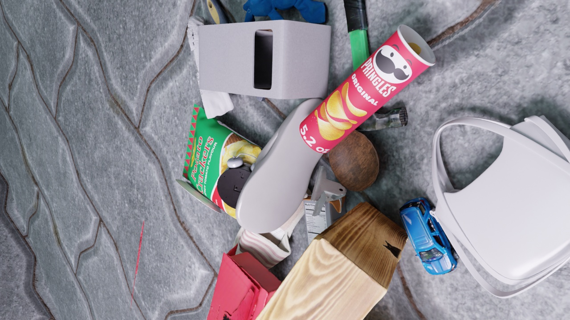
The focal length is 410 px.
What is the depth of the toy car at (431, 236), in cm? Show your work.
Endpoints: (408, 201), (446, 273)
Actual size ≈ 12.5 cm
Apparent size = √((446 - 408)² + (273 - 201)²) = 81 px
Depth = focal length × actual size / apparent size = 410 × 12.5 / 81 = 63.3 cm
